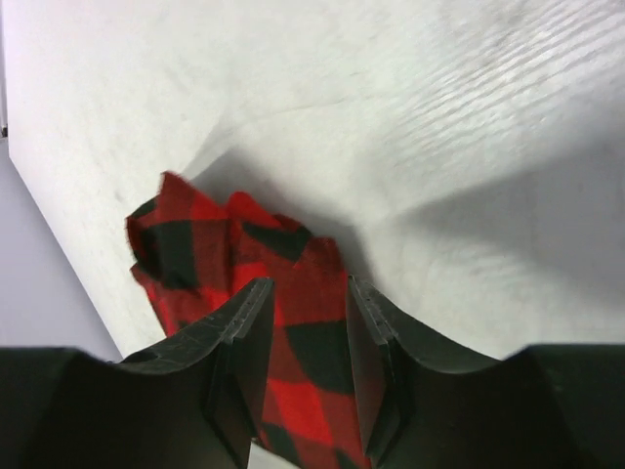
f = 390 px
which farther the surface at x=568, y=261 vs the surface at x=293, y=365: surface at x=293, y=365
the surface at x=20, y=26 depth from viewpoint (mm): 435
z offset the surface at x=144, y=251 from the surface at x=371, y=309 (mm): 183
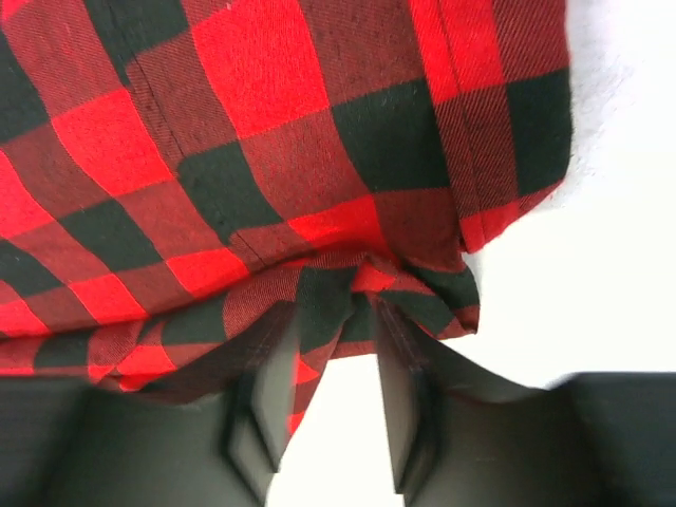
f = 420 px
which farther the surface at x=265, y=26 vs the surface at x=541, y=297: surface at x=541, y=297
the surface at x=287, y=345 depth from viewpoint (mm): 132
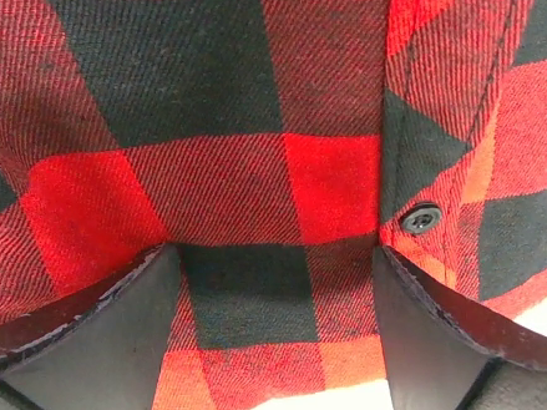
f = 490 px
which farther the surface at x=96, y=345 vs the surface at x=67, y=166: surface at x=67, y=166
the surface at x=254, y=54 depth from viewpoint (mm): 113
